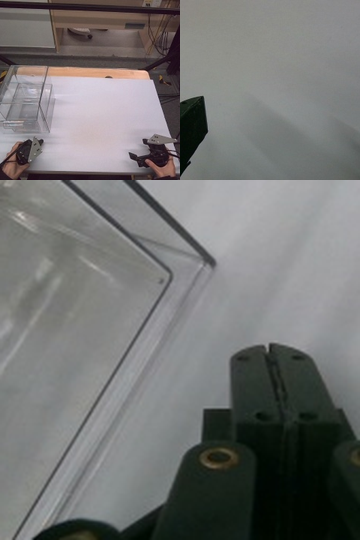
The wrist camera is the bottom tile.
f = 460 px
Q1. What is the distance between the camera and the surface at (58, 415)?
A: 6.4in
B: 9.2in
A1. A

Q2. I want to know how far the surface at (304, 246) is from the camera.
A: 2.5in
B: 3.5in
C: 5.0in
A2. C

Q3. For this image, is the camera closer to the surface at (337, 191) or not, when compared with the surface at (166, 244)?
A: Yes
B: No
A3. A

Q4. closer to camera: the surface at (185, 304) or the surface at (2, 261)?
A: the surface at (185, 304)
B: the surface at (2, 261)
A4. A

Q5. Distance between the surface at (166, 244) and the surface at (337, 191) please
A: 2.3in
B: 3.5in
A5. A

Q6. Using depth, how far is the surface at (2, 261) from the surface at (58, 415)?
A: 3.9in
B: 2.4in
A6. A

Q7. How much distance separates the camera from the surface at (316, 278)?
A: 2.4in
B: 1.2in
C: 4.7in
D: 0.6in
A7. C

